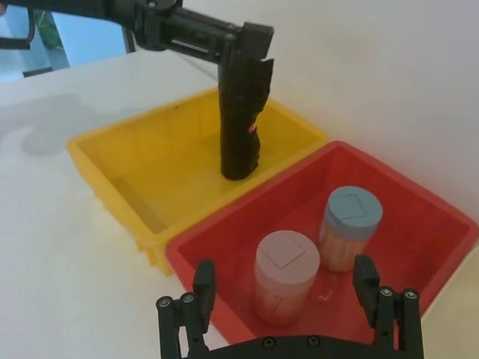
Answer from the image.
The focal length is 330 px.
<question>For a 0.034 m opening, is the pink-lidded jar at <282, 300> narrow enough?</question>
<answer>Nope</answer>
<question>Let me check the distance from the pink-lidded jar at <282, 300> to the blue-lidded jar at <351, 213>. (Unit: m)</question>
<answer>0.097</answer>
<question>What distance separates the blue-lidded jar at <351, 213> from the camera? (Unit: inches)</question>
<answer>11.5</answer>
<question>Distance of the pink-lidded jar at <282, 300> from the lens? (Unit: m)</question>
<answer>0.258</answer>
